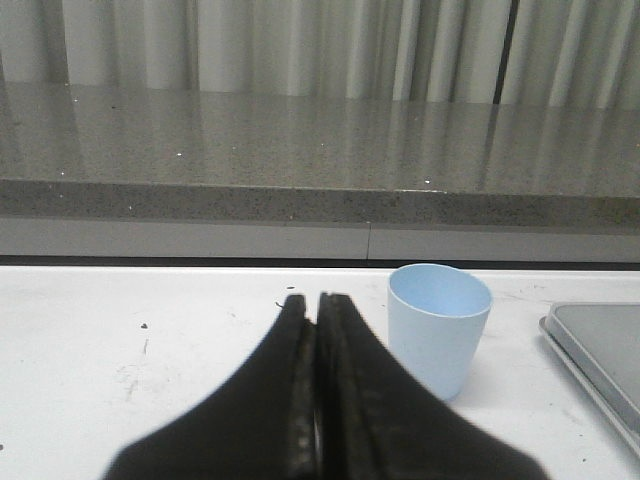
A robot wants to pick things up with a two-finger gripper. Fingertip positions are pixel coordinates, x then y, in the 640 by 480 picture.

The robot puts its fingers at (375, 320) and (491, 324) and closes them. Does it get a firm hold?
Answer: Yes

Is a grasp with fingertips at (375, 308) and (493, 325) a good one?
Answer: Yes

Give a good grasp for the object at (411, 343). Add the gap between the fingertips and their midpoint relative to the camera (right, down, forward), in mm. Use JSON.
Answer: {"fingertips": [[375, 310], [496, 335]], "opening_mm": 90, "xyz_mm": [86, 80, 374]}

